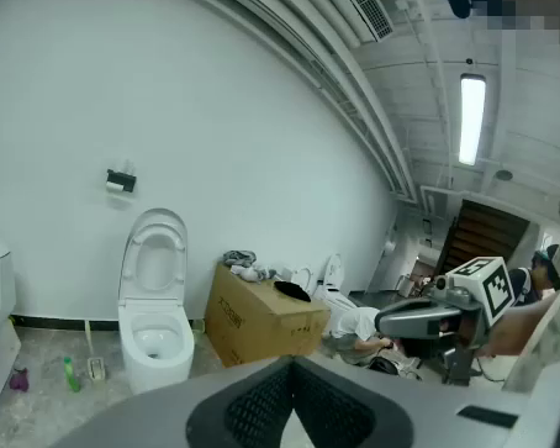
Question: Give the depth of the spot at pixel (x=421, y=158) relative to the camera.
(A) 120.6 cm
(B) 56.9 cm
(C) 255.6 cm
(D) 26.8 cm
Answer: C

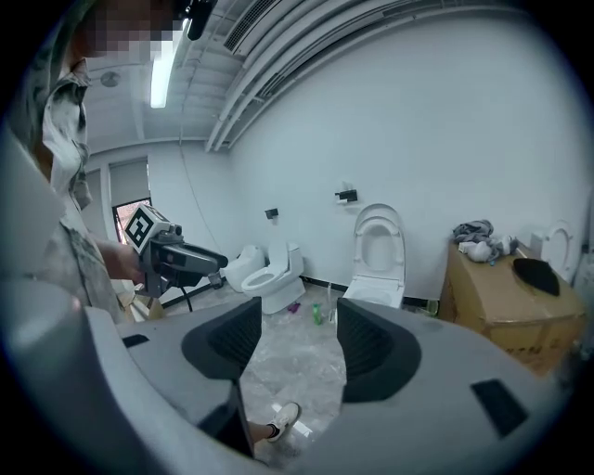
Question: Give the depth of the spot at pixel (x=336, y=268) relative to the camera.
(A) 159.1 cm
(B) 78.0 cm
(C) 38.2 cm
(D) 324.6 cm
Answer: A

